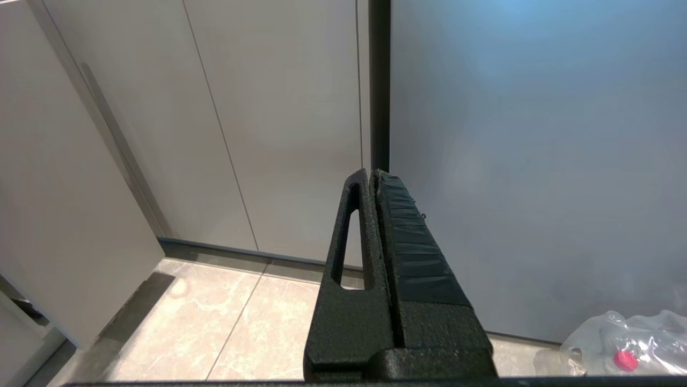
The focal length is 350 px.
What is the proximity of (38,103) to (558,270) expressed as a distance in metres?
1.05

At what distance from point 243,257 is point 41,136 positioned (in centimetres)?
58.9

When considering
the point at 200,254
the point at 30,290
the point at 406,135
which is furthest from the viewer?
the point at 200,254

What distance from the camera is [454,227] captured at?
65.5cm

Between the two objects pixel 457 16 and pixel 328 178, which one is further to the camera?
pixel 328 178

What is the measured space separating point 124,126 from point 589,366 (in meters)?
1.15

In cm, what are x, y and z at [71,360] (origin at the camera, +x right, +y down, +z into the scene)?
(-70.2, 42.1, 87.1)

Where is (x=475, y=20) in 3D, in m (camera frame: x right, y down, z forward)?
(0.172, -0.229, 0.444)

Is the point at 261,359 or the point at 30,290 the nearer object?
the point at 30,290

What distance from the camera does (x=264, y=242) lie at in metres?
0.96

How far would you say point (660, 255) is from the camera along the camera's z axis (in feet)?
1.90

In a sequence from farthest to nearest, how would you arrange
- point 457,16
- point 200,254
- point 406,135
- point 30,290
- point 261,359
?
point 200,254, point 261,359, point 30,290, point 406,135, point 457,16

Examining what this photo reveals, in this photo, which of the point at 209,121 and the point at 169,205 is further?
the point at 169,205

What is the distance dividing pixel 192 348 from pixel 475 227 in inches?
29.72

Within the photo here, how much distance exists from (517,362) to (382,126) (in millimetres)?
625

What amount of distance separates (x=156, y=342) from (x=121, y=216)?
344mm

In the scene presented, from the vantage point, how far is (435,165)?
0.59m

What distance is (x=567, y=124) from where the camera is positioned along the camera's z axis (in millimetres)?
493

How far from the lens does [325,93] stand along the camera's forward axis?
651 millimetres

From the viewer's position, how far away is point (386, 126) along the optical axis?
0.58m

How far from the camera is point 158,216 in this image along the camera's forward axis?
101.4 centimetres

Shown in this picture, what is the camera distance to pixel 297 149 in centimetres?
74.3

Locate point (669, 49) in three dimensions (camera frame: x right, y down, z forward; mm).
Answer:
(398, -180, 412)
